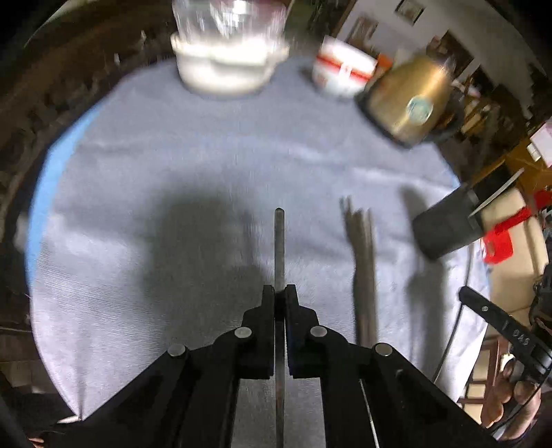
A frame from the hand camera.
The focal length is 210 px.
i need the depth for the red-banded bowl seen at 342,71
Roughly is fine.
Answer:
282 mm
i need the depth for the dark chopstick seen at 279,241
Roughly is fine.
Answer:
127 mm
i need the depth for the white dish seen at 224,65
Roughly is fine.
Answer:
215 mm
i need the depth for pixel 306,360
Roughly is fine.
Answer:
66 mm
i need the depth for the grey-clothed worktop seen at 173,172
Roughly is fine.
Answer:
180 mm
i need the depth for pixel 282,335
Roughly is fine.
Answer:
114 mm
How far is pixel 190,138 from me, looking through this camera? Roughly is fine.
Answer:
202 mm
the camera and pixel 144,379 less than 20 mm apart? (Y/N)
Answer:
N
